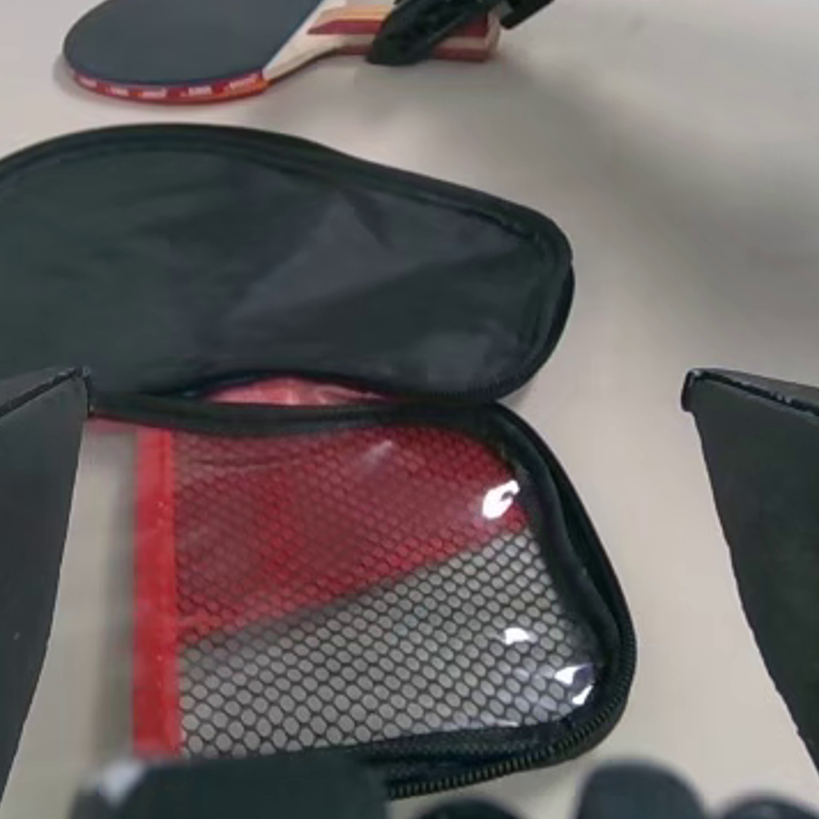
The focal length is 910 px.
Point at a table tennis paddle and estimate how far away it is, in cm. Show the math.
Position in the image: (212, 35)
Edge pixels: (66, 56), (387, 10)
Size in the image = sqrt((387 - 66)**2 + (56 - 10)**2) = 324 px
Actual size ~ 19.1 cm
Depth = focal length * actual size / size in the image = 910 * 19.1 / 324 = 53.6 cm
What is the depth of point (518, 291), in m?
0.316
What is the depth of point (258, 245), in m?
0.357
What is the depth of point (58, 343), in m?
0.336
